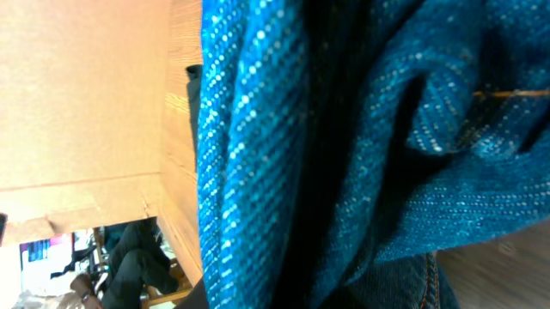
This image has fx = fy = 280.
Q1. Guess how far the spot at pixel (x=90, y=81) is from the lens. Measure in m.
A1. 0.719 metres

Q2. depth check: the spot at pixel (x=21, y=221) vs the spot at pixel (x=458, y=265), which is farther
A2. The spot at pixel (x=21, y=221)

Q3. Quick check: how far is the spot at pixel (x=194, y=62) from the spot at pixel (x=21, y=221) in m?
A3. 0.655 metres

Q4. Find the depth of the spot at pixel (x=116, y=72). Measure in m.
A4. 0.743 metres

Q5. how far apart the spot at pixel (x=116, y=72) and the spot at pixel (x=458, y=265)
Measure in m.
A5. 0.830 metres

